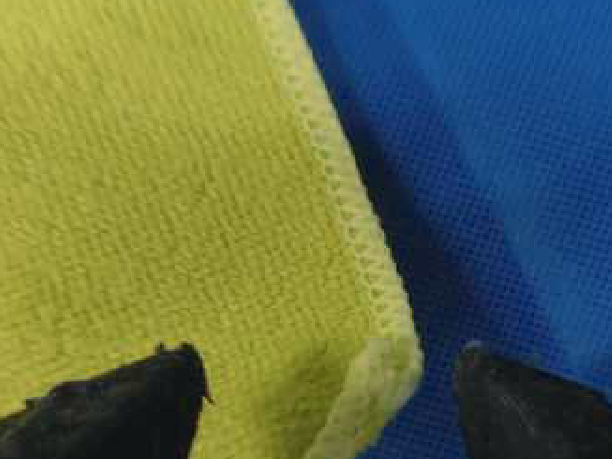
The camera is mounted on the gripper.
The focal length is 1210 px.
[INFO] dist the spot at pixel column 28, row 66 to the towel located at column 17, row 140: 1.3 cm
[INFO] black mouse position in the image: can't see any black mouse
[INFO] estimated depth of the spot at pixel column 456, row 319: 19.5 cm
